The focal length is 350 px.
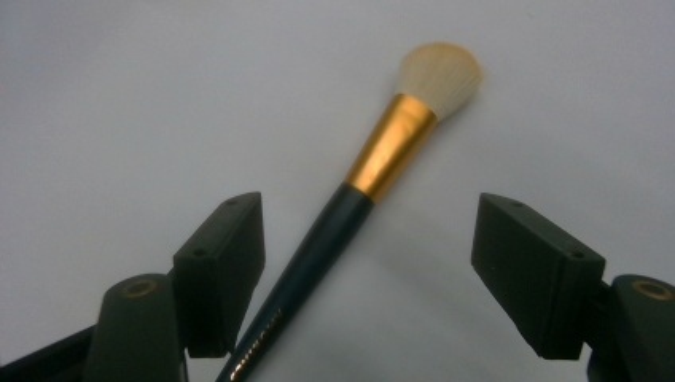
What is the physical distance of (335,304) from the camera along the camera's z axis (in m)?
0.144

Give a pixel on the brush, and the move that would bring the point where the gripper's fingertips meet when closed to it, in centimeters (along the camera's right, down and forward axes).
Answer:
[374,171], offset (0.7, -1.7, 3.0)

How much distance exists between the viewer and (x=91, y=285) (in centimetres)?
15.3

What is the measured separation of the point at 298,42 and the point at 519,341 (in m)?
0.170

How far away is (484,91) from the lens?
164 millimetres

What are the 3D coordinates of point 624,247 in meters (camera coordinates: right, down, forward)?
(0.120, 0.023, 0.142)

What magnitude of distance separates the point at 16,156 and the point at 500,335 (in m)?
0.240

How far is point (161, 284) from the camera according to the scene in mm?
66

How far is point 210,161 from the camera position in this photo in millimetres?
164

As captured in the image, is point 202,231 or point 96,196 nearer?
point 202,231

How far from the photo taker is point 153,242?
0.156 m

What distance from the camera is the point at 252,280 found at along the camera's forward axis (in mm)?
89

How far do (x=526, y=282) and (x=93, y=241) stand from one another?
17.4cm

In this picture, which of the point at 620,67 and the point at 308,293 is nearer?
the point at 308,293

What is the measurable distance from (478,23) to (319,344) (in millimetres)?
170

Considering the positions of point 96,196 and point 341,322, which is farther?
point 96,196

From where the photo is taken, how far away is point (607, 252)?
14.2 cm

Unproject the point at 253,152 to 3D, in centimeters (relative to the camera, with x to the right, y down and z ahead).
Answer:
(-3.9, -1.9, 16.4)
